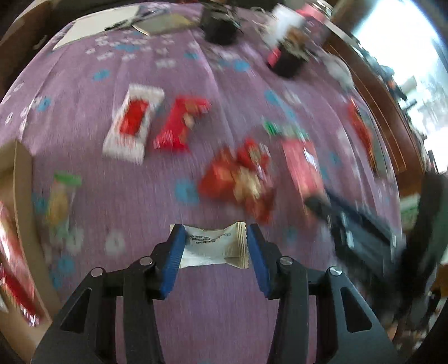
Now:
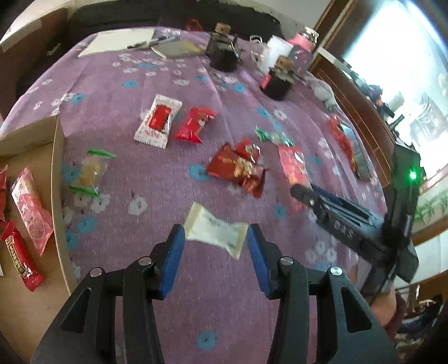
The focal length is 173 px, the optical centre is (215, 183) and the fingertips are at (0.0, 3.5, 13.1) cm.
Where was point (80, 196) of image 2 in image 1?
[54, 232]
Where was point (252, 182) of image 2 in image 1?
[257, 201]
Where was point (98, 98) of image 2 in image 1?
[66, 100]
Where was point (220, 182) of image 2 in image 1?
[216, 203]
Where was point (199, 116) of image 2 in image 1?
[186, 109]
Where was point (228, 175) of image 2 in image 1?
[226, 193]
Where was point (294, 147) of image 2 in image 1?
[309, 142]
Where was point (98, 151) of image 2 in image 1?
[64, 175]
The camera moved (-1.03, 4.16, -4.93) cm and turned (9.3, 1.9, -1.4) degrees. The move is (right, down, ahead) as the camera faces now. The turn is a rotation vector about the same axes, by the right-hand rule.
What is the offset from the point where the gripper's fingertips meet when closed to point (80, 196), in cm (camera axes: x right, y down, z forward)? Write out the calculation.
Match in image 1: (54, 232)
Lens distortion: too large to triangulate
Depth by eye ≈ 13.2 cm
Right of the camera ≈ -13.4 cm
Down from the camera ≈ 1.3 cm
Offset = (right, down, depth) − fingertips = (-13.4, 1.3, 13.2) − (0.0, 3.5, 13.1) = (-13.4, -2.2, 0.1) cm
Would closing now pinch that exact spot? no
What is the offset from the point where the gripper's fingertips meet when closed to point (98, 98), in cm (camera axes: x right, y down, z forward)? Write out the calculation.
Match in image 1: (66, 100)
Lens distortion: too large to triangulate
Depth by eye ≈ 18.8 cm
Right of the camera ≈ -17.2 cm
Down from the camera ≈ -12.6 cm
Offset = (right, down, depth) − fingertips = (-17.2, -12.6, 18.8) − (0.0, 3.5, 13.1) = (-17.2, -16.1, 5.7) cm
Would closing now pinch that exact spot? no
